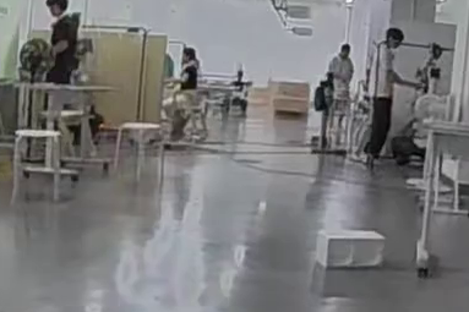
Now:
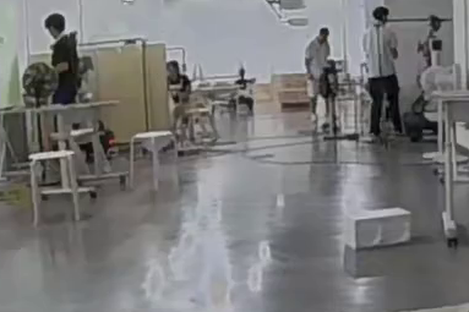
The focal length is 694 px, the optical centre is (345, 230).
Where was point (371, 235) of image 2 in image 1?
[343, 256]
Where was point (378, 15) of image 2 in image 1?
[388, 35]
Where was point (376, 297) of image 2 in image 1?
out of view
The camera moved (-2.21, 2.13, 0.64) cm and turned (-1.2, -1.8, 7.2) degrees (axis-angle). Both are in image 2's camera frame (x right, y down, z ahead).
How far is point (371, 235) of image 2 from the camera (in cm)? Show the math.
In image 1: (343, 256)
Lens distortion: small
Without the rotation = (343, 256) rotated by (1.2, 1.8, -7.2) degrees = (367, 240)
Disparity in y = 240 - 235 = 5 px, too small to triangulate
Estimated depth ≈ 336.5 cm
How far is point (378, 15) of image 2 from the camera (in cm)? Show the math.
In image 1: (388, 35)
Lens distortion: too large to triangulate
Estimated depth ≈ 690.9 cm
